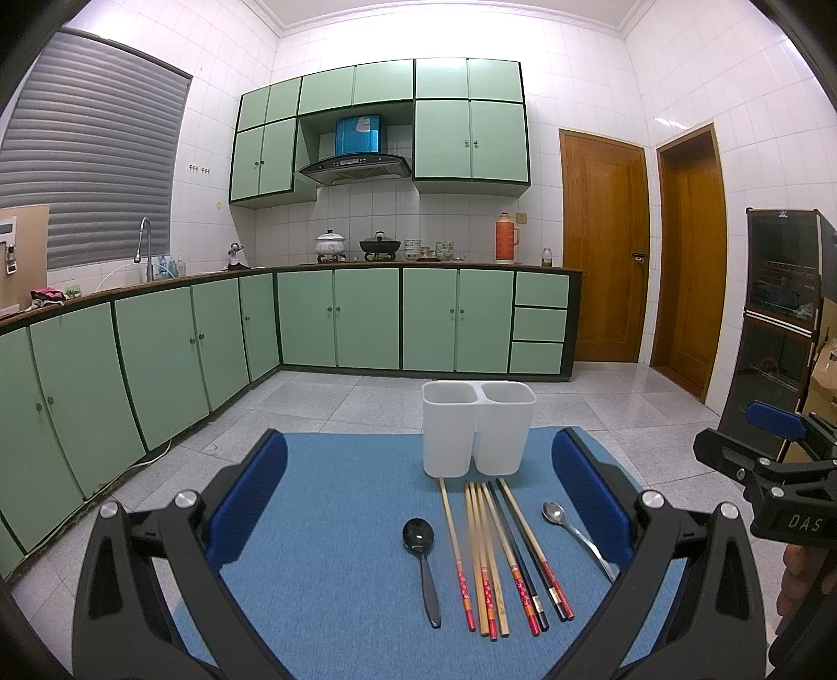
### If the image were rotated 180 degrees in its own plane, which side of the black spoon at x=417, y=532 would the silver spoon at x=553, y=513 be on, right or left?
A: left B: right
A

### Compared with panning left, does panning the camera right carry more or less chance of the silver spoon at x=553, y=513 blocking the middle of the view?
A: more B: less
A

